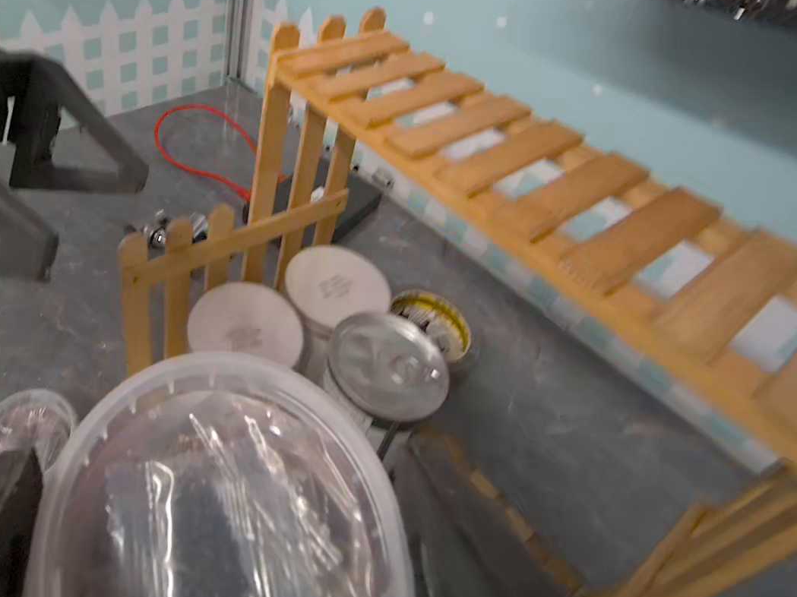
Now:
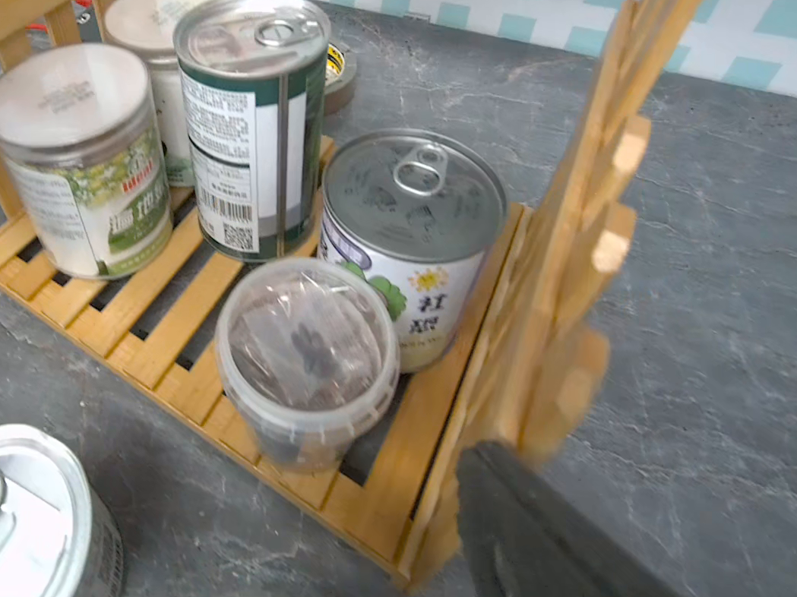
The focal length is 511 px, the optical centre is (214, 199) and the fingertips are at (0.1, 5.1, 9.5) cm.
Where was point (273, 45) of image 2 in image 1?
[398, 382]
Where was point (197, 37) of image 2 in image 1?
[347, 341]
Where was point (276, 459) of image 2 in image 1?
out of view
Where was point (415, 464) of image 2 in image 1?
out of view
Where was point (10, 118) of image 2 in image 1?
[201, 334]
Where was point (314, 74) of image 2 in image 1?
[421, 424]
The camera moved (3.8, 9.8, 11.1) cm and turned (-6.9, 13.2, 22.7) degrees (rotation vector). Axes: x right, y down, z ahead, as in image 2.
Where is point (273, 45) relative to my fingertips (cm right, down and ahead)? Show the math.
In image 1: (398, 382)
Lens distortion: small, but non-square pixels can throw off triangulation
Depth by eye ~ 24.4 cm
Right of the camera ~ 2.8 cm
Down from the camera ~ -6.8 cm
Offset = (right, down, depth) - fingertips = (2.8, -6.8, 24.4) - (0.1, 5.1, 9.5) = (2.7, -11.9, 14.9) cm
Between the fingers? no
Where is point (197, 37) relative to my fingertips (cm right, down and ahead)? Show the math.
In image 1: (347, 341)
Lens distortion: small, but non-square pixels can throw off triangulation
Depth by eye ~ 25.3 cm
Right of the camera ~ -0.9 cm
Down from the camera ~ -7.5 cm
Offset = (right, down, depth) - fingertips = (-0.9, -7.5, 25.3) - (0.1, 5.1, 9.5) = (-1.0, -12.6, 15.8) cm
Between the fingers? no
